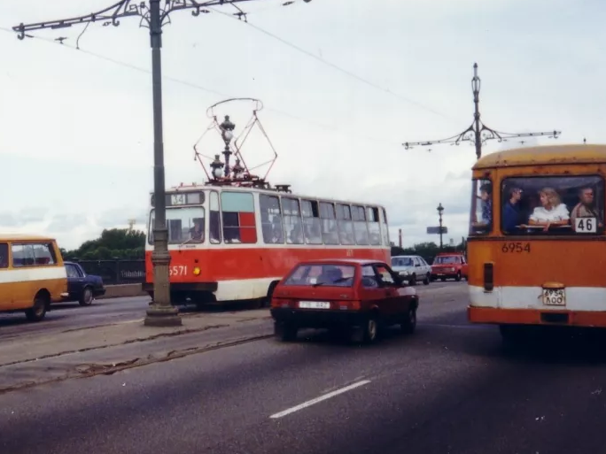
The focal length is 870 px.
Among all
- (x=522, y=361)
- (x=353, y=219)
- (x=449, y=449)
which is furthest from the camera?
(x=353, y=219)

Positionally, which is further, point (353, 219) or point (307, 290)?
point (353, 219)

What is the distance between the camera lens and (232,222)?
22.6 metres

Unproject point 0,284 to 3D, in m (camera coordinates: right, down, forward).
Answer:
(-6.85, 1.31, 19.41)

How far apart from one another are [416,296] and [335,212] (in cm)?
1061

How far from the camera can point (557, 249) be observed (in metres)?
12.3

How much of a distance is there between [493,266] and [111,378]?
18.6ft

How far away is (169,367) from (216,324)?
6633 mm

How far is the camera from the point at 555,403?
363 inches

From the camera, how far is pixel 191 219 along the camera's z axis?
2230 centimetres

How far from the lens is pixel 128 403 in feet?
29.5

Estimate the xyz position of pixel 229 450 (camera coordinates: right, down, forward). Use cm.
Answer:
(-59, 180, 700)

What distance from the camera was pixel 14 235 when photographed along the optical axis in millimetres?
20164

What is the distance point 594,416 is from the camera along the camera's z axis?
8.58 metres

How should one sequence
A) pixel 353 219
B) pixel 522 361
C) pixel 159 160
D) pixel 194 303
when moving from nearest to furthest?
pixel 522 361
pixel 159 160
pixel 194 303
pixel 353 219

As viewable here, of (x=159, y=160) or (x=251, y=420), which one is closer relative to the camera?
(x=251, y=420)

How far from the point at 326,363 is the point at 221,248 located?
33.7 feet

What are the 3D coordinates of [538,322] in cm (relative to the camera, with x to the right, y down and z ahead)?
(331, 135, 1241)

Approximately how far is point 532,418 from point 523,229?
4.62 meters

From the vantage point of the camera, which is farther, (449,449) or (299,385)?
(299,385)

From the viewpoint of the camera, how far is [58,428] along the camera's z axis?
7768 millimetres

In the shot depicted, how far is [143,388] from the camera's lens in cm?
996

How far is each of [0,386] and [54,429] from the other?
2.75m
